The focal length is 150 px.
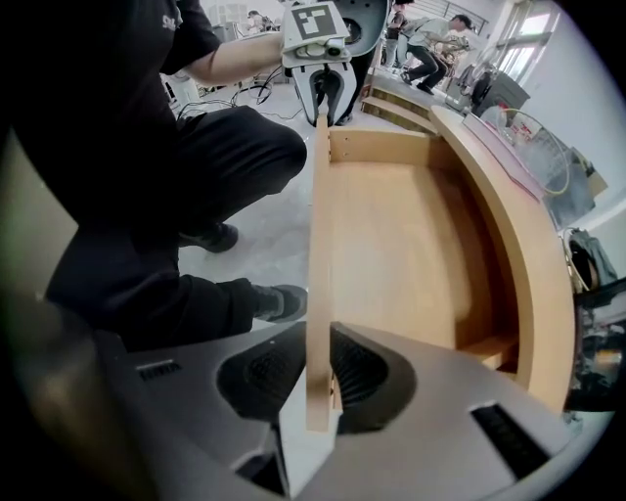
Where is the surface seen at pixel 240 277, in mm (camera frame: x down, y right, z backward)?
(108, -291, -500)

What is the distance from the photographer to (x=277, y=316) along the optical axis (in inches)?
16.01

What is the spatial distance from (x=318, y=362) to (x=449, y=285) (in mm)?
178

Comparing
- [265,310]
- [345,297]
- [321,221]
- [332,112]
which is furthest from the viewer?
[265,310]

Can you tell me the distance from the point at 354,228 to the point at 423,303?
123 millimetres

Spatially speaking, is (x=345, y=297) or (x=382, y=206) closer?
(x=345, y=297)

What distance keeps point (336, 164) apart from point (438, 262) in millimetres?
211

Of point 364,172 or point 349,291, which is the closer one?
point 349,291

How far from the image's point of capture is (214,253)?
0.528 metres

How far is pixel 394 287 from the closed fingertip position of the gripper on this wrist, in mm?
103

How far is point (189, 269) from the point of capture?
50.1 centimetres

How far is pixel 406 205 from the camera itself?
0.184 m

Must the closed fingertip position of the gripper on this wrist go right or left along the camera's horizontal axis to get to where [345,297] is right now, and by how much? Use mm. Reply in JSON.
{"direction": "right", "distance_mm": 36}

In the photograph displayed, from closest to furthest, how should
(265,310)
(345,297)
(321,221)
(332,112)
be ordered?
(321,221), (345,297), (332,112), (265,310)

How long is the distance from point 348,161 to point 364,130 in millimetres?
58

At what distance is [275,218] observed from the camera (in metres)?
0.593

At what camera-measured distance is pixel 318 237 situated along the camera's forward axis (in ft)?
0.395

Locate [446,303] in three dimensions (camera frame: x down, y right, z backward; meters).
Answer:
(0.069, 0.158, -0.141)

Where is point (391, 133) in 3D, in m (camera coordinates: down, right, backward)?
(-0.184, 0.117, -0.186)

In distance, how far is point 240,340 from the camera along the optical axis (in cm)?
6.3

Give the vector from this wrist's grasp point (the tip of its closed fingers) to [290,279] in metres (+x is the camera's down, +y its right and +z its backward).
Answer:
(0.057, -0.094, -0.399)

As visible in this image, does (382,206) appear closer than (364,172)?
Yes

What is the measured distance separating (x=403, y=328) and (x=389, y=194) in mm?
176

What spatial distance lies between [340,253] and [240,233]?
533 millimetres

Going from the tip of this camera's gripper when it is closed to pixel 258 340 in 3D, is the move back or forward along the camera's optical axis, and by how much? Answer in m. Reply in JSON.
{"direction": "back", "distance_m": 0.040}

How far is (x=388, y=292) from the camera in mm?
151

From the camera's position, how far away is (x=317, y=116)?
0.608 feet
